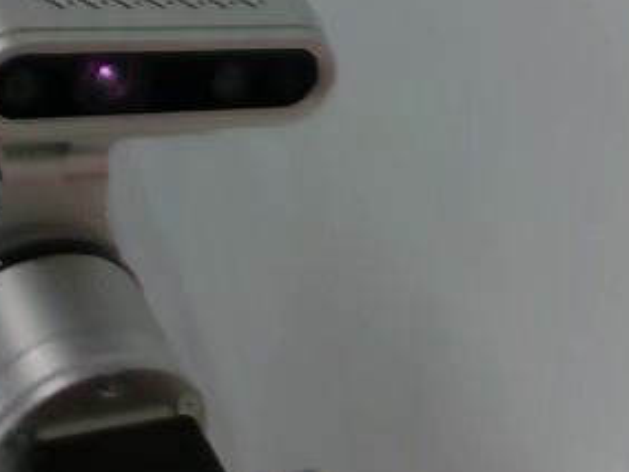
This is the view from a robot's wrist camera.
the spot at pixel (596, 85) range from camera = 77 centimetres.
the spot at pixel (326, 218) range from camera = 102 centimetres.
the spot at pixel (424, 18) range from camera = 87 centimetres.
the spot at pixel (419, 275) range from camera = 95 centimetres.
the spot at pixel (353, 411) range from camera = 106 centimetres.
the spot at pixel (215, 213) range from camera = 116 centimetres.
